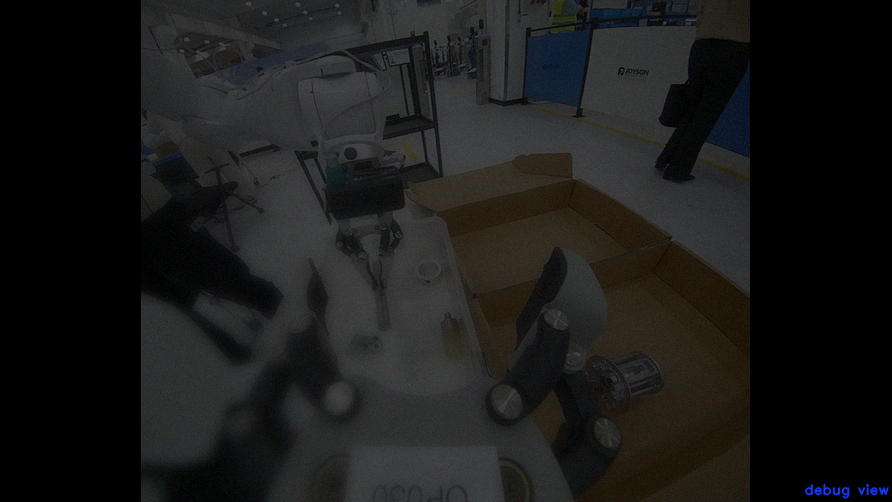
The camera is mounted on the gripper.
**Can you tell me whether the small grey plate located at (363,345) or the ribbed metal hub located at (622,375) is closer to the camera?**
the ribbed metal hub

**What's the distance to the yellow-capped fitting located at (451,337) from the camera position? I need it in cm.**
approx. 30.2 cm

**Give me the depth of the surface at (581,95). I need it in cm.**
approx. 322.6 cm

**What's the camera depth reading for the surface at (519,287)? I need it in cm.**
approx. 29.6 cm

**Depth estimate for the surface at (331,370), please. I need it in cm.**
approx. 6.9 cm

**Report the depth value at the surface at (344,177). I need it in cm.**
approx. 19.7 cm

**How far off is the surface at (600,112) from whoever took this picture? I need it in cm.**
approx. 324.7 cm

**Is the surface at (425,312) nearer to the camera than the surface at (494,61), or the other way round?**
the surface at (425,312)

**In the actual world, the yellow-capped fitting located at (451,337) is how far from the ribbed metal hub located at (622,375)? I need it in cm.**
approx. 18.6 cm

